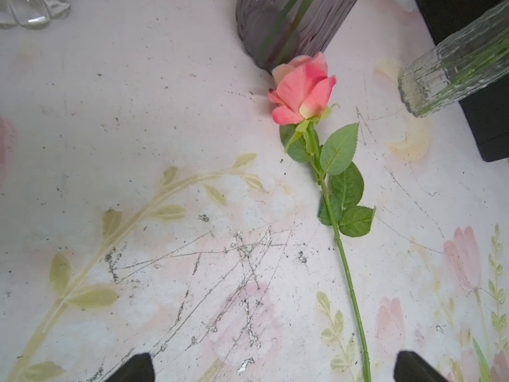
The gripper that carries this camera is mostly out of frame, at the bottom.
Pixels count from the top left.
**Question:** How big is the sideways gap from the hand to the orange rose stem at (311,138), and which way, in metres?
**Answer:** Right by 0.040 metres

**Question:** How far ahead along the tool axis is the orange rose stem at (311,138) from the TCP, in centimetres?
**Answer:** 22.9 centimetres

